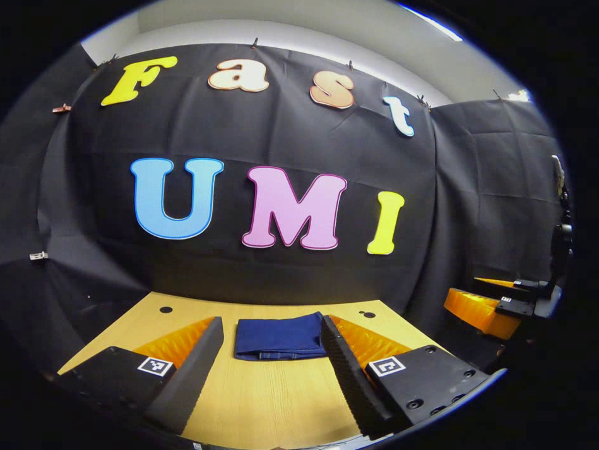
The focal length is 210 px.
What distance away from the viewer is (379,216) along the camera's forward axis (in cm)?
79.5

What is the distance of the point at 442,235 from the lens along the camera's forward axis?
0.840 m

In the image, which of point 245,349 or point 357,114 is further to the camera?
point 357,114

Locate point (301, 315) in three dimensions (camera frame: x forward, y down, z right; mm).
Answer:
(757, 422, 18)

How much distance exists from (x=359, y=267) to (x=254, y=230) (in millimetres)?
469

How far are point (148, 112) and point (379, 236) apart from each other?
3.632ft

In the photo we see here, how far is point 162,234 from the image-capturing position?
59.6cm

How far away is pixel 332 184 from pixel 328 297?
1.744ft

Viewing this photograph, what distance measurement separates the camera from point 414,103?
31.95 inches

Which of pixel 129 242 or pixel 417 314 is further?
pixel 417 314

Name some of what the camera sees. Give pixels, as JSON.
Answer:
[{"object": "wooden table", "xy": [261, 400]}]

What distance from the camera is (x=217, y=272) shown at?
27.55 inches

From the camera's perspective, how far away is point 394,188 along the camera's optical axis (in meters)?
0.801

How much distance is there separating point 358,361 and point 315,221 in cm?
65.2

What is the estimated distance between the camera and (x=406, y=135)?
803mm

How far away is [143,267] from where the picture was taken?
0.622 metres

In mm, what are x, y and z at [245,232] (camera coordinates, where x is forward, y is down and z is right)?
(682, 29, -188)

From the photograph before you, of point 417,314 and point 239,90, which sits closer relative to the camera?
point 239,90
